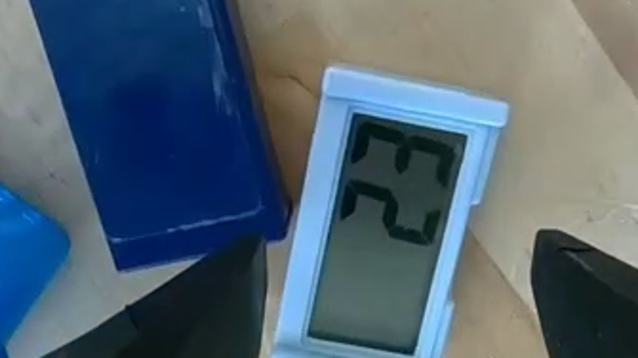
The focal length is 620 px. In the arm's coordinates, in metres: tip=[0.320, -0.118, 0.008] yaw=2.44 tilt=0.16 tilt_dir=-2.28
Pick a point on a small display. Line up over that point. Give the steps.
Small display: pixel (389, 227)
Spot straight below the gripper: (399, 232)
Gap right in the picture ≈ -0.002 m
Gap up in the picture ≈ 0.001 m
Picture right, in the arm's axes = (cos(yaw), sin(yaw)) = (cos(2.44), sin(2.44)) = (-0.764, 0.645)
Picture up, in the arm's axes = (-sin(yaw), cos(yaw)) = (-0.645, -0.764)
Move = gap right × picture right + gap up × picture up = -0.002 × (-0.764, 0.645) + 0.001 × (-0.645, -0.764) = (0.001, -0.002) m
Target = tip + move = (0.320, -0.118) + (0.001, -0.002) = (0.321, -0.120) m
Length of the move = √(0.001² + (-0.002)²) = 0.002 m
Lined up already (within 0.02 m)? 0.002 < 0.02, so yes
